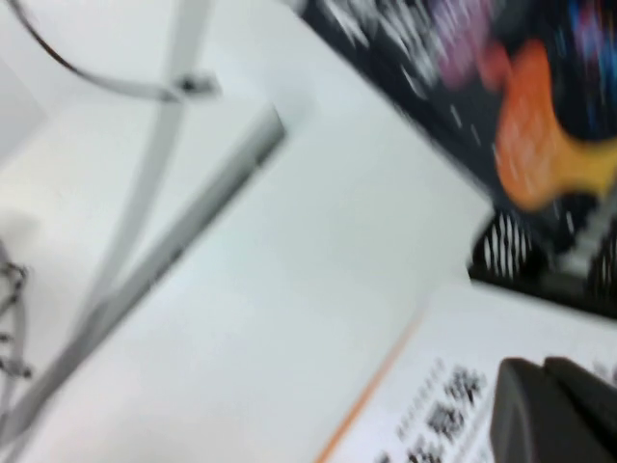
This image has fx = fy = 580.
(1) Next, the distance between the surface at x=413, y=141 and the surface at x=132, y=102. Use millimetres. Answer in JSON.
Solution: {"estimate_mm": 686}
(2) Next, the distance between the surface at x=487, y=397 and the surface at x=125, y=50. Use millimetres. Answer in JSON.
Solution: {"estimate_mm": 980}
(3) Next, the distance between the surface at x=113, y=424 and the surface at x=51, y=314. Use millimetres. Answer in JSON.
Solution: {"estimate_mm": 259}
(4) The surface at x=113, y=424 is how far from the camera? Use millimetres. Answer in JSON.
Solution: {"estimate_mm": 601}
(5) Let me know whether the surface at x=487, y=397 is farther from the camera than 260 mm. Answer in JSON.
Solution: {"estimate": true}
